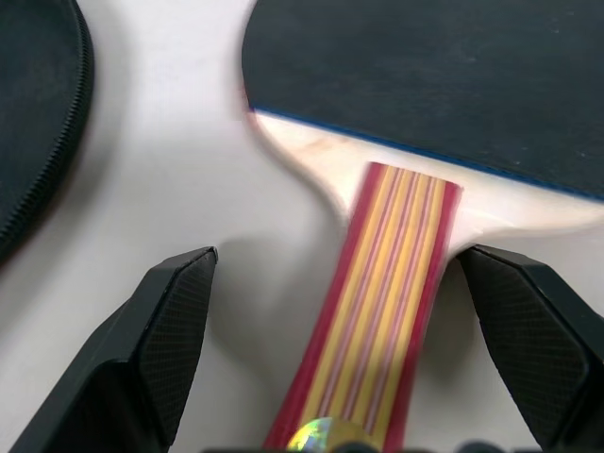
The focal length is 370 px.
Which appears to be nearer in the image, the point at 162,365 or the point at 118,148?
the point at 162,365

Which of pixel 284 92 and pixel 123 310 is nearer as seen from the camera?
pixel 123 310

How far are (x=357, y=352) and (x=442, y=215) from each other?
0.143 feet

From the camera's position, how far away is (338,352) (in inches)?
3.13

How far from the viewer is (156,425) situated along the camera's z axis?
0.07 meters

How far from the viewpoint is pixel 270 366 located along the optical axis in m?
0.10

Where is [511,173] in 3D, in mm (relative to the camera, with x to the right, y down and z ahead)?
(63, -16, 108)

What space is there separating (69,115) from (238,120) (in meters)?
0.06

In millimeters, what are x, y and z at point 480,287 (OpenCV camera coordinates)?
(43, 14, 86)

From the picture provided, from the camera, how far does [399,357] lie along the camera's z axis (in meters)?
0.08

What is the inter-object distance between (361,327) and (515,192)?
0.06m

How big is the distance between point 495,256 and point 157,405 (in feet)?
0.25

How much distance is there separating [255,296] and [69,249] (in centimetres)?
6.1

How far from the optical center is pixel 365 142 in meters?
0.12

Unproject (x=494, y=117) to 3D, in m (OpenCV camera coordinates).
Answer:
(0.062, -0.034, 0.116)

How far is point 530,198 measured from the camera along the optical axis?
4.19 inches

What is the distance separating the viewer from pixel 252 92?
0.12 m

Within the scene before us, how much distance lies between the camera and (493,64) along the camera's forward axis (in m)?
0.12

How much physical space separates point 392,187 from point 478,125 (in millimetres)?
39

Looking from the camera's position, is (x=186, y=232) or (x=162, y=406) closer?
(x=162, y=406)

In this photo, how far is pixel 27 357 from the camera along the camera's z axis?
0.334ft
